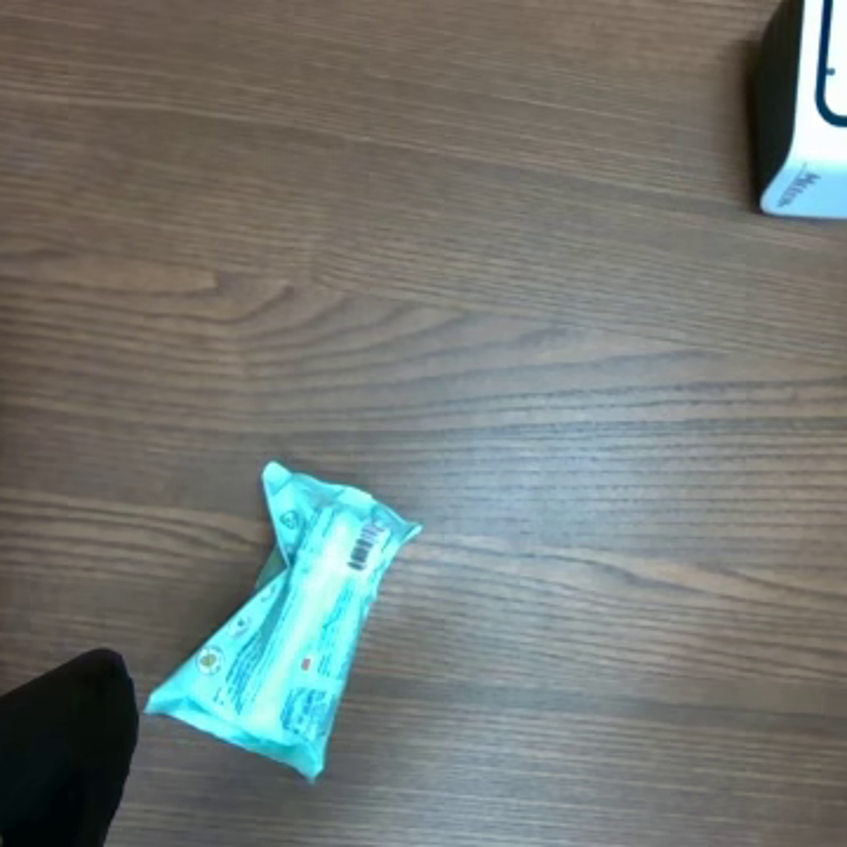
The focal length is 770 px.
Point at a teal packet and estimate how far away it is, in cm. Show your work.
Position in the image: (255, 690)
Endpoints: (231, 742), (339, 486)
Size in the image = √((339 - 231)² + (742 - 486)²) = 278 px
Physical size ≈ 12.2 cm
Distance = focal length × physical size / size in the image = 770 × 12.2 / 278 = 33.8 cm
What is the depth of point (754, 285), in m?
0.45
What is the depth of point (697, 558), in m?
0.41
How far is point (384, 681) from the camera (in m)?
0.38
